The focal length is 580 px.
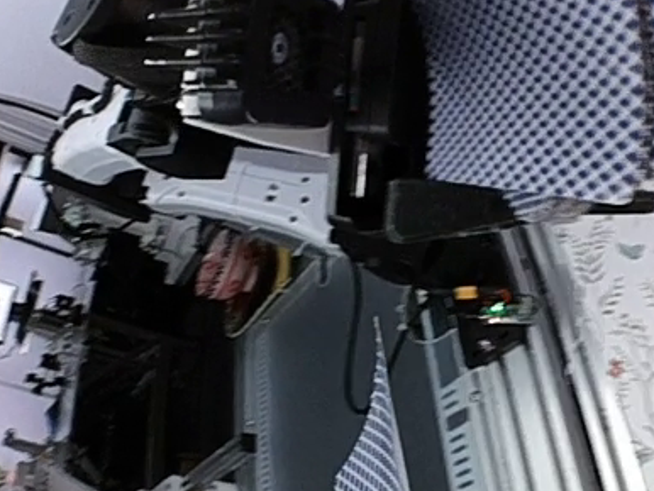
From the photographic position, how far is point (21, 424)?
3.03 metres

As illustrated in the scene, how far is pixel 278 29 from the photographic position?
4.68 inches

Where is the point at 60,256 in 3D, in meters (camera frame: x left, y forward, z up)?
(1.793, 3.606, -0.061)

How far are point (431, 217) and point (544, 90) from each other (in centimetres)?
5.7

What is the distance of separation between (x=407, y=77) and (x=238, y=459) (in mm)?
772

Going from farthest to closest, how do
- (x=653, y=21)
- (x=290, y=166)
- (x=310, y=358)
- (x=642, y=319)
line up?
(x=310, y=358), (x=290, y=166), (x=642, y=319), (x=653, y=21)

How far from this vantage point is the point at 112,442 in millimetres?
3250

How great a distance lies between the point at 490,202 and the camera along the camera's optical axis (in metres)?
0.16

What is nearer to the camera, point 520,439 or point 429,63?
point 429,63

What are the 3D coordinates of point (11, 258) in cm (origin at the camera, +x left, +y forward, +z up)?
(207.8, 341.6, -6.5)

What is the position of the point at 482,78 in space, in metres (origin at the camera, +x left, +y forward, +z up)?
(-0.039, 0.140, 0.043)

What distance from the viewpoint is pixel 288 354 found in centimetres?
80.8

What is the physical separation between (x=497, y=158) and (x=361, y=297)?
55.8cm

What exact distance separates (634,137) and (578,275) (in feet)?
1.20

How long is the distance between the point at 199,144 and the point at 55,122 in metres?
0.44

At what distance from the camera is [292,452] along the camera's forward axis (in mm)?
717

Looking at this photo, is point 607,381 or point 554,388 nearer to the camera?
point 607,381

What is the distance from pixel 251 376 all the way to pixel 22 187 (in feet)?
11.97

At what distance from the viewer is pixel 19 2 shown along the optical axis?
1.744 feet

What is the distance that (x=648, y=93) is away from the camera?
9.2cm

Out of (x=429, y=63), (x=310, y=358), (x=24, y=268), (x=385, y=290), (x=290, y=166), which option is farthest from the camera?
(x=24, y=268)

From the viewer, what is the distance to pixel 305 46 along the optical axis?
0.13m

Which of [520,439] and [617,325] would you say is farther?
[520,439]
